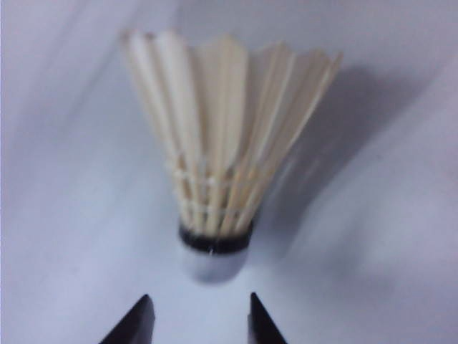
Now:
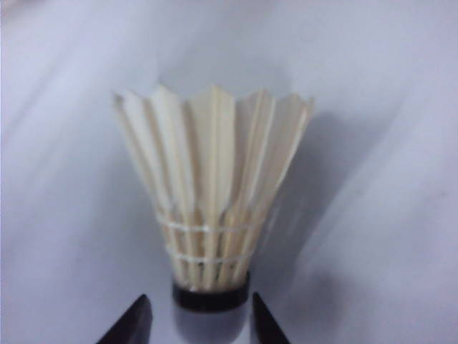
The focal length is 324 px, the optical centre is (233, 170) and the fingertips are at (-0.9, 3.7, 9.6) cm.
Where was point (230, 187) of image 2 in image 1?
[237, 145]
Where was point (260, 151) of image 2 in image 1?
[272, 111]
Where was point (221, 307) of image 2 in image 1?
[222, 250]
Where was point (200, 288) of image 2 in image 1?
[203, 233]
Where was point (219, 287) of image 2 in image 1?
[221, 233]
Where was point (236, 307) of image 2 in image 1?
[236, 252]
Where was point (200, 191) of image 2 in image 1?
[206, 145]
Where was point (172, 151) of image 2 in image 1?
[179, 102]
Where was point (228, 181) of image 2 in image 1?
[236, 139]
